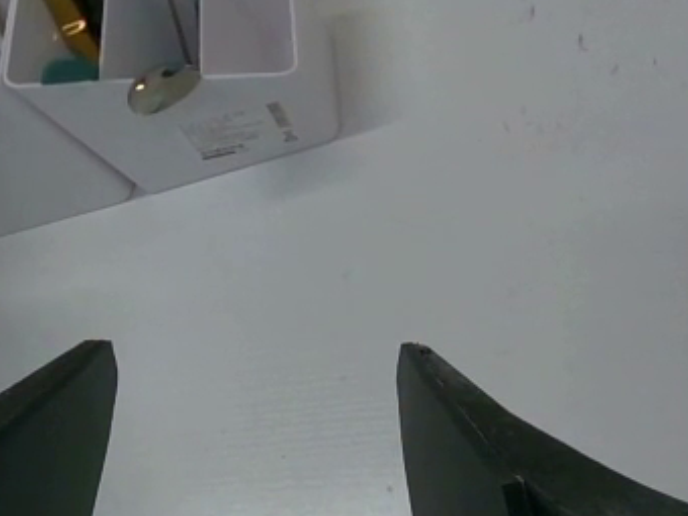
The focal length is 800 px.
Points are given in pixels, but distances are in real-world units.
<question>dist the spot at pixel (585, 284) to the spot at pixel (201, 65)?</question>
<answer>About 0.23 m.</answer>
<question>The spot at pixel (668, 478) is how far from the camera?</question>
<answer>About 0.35 m.</answer>
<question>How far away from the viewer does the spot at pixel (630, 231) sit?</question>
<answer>About 0.40 m.</answer>
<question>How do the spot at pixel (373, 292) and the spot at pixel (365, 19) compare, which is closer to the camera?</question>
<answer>The spot at pixel (373, 292).</answer>
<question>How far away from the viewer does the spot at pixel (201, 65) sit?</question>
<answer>About 0.42 m.</answer>
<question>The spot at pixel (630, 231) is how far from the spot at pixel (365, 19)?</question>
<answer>About 0.22 m.</answer>
